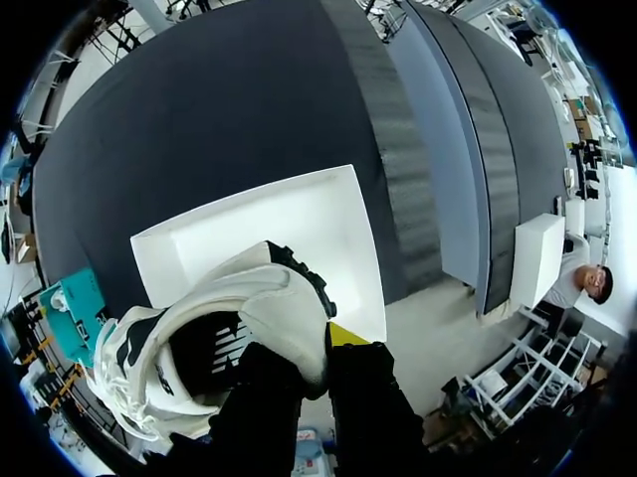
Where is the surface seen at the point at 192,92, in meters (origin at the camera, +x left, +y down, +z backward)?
(0.287, -0.349, -0.327)

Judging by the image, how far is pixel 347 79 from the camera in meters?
0.37

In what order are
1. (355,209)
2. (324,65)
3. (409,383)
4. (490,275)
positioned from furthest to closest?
(409,383), (490,275), (324,65), (355,209)

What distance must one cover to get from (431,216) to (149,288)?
61.2cm

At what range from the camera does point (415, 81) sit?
1.593ft

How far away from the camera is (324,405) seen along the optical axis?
1580 mm

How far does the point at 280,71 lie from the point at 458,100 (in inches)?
21.57

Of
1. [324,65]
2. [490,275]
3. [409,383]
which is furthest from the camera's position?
[409,383]

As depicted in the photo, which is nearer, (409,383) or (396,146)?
(396,146)

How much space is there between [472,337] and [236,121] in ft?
8.46

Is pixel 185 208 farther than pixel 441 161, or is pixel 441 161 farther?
pixel 441 161

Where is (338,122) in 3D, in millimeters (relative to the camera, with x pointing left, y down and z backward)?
(-46, -254, -388)

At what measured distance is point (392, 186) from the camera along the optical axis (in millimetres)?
428

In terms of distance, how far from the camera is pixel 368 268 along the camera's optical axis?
30.9 cm

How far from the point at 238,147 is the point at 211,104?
13.4cm

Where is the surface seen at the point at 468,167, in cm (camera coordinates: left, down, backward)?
(-49.2, -24.8, -52.0)

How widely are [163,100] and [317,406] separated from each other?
2.31 meters

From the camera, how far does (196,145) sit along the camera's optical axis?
1.176 ft

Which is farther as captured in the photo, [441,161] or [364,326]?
[441,161]

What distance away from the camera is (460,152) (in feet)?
1.70

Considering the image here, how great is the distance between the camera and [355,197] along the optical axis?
11.01 inches

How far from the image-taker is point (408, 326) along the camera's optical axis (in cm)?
146.4

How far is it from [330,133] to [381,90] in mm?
182
